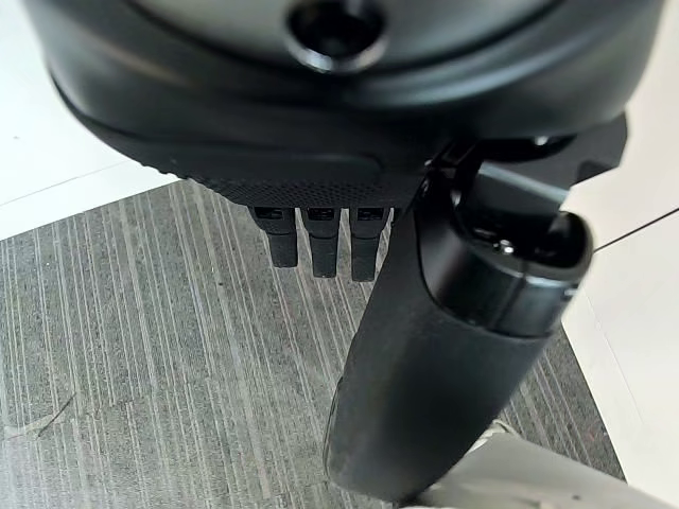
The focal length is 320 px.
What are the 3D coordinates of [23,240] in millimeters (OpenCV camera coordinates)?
(-629, -52, 612)

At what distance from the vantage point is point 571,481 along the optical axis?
104 millimetres

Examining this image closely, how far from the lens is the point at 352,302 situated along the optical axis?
552 mm

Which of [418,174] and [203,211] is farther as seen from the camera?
[203,211]

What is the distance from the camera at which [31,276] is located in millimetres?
595

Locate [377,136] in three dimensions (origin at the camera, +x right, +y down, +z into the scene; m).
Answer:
(0.004, -0.022, 0.055)

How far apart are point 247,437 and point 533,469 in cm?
51.4

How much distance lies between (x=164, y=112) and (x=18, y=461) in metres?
0.802

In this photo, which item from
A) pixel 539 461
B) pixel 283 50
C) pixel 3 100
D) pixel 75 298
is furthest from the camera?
pixel 75 298

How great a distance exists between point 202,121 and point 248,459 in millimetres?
585

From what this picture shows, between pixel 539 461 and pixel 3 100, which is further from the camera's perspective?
pixel 3 100

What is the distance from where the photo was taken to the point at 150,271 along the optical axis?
1.904 feet

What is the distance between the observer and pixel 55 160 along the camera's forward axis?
1.879 ft

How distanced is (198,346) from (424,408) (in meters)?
0.562

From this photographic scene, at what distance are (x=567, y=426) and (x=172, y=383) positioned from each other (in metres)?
0.645

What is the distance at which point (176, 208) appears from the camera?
601 mm

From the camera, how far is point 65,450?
532 millimetres

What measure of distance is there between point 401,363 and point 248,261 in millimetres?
542

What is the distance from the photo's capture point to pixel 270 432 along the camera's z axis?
0.521m

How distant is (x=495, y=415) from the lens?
0.230 ft

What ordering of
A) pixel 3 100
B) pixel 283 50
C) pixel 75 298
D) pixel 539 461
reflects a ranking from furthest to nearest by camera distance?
pixel 75 298 → pixel 3 100 → pixel 539 461 → pixel 283 50

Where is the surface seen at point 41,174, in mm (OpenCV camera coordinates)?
(-578, -173, 595)

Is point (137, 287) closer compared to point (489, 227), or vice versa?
point (489, 227)
